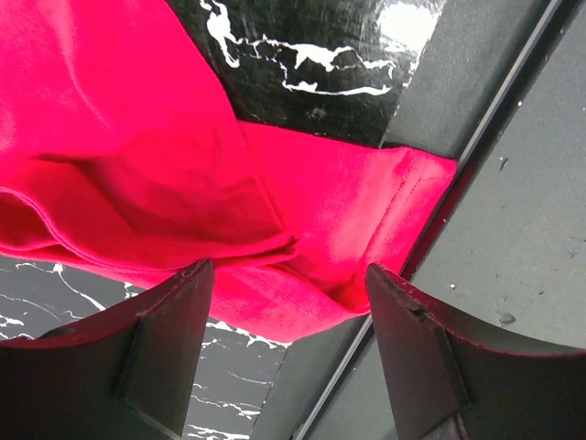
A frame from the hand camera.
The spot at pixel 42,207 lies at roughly 12.8 cm from the camera.
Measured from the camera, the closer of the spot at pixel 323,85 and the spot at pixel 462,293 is the spot at pixel 323,85.
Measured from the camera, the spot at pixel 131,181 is 16.1 cm away.
